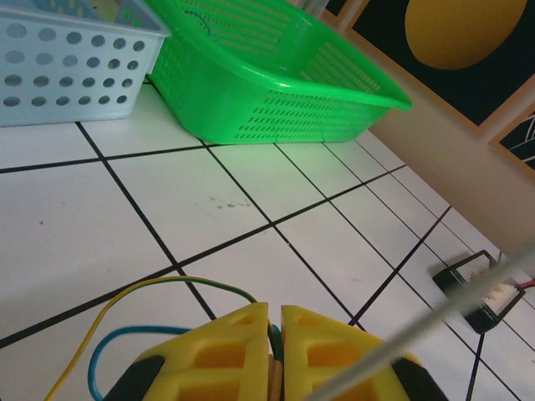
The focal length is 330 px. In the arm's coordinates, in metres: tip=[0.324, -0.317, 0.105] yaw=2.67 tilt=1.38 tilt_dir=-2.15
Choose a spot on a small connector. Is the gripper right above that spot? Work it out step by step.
Small connector: at (507, 292)
Where the gripper would land: below the picture
Error right in the picture ≈ 0.359 m
Error up in the picture ≈ 0.182 m
Picture right, in the arm's axes = (cos(yaw), sin(yaw)) = (cos(2.67), sin(2.67)) = (-0.891, 0.454)
Picture up, in the arm's axes = (-sin(yaw), cos(yaw)) = (-0.454, -0.891)
Move = error right * picture right + error up * picture up = 0.359 * (-0.891, 0.454) + 0.182 * (-0.454, -0.891) = (-0.402, 0.001) m
New position = tip + move = (0.324, -0.317) + (-0.402, 0.001) = (-0.078, -0.316) m
Distance to move = sqrt((-0.402)^2 + 0.001^2) = 0.402 m
Lined up (within 0.02 m)? 0.402 >= 0.02, so no
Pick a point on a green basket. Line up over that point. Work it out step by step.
Green basket: at (249, 71)
Where the gripper would land: below the picture
Error right in the picture ≈ -0.018 m
Error up in the picture ≈ 0.187 m
Picture right, in the arm's axes = (cos(yaw), sin(yaw)) = (cos(2.67), sin(2.67)) = (-0.891, 0.454)
Picture up, in the arm's axes = (-sin(yaw), cos(yaw)) = (-0.454, -0.891)
Move = error right * picture right + error up * picture up = -0.018 * (-0.891, 0.454) + 0.187 * (-0.454, -0.891) = (-0.069, -0.175) m
New position = tip + move = (0.324, -0.317) + (-0.069, -0.175) = (0.255, -0.492) m
Distance to move = sqrt((-0.069)^2 + (-0.175)^2) = 0.188 m
Lined up to begin with (within 0.02 m)? 0.188 >= 0.02, so no
